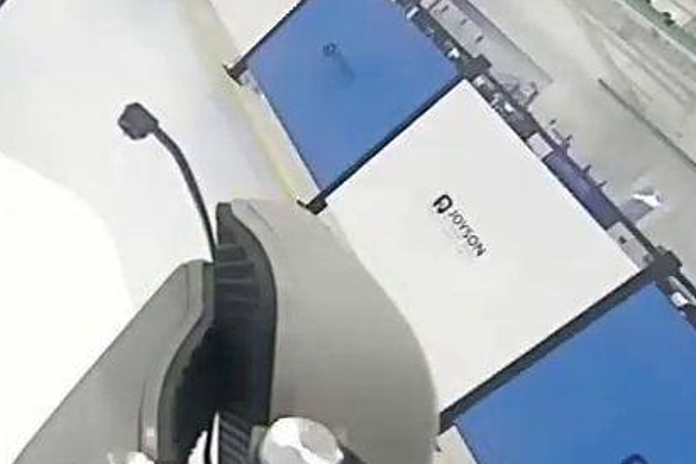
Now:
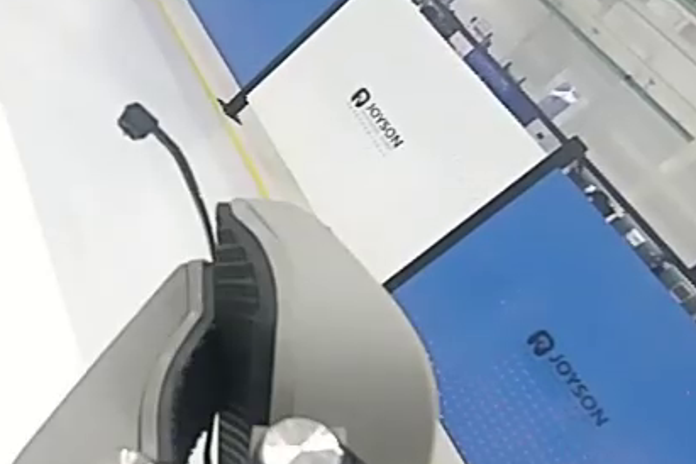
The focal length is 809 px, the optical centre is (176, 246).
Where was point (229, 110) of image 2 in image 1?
[308, 211]
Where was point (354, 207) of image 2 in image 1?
[436, 316]
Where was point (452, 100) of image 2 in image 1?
[533, 205]
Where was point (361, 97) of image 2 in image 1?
[443, 203]
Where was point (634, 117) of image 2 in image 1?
out of view
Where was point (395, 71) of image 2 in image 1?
[476, 177]
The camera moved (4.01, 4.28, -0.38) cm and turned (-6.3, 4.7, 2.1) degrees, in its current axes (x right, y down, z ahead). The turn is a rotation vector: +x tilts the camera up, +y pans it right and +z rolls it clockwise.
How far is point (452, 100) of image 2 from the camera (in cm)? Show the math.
Same point in image 1: (533, 205)
Lens distortion: small
Corrected for the turn = (533, 205) rotated by (6.3, -4.7, -2.1) degrees = (457, 106)
Parallax in y = 106 - 100 = 6 px, too small to triangulate
Depth by eye: about 356.6 cm
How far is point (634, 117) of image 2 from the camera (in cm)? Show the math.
Same point in image 1: out of view, so can't triangulate
Depth by eye: about 575.5 cm
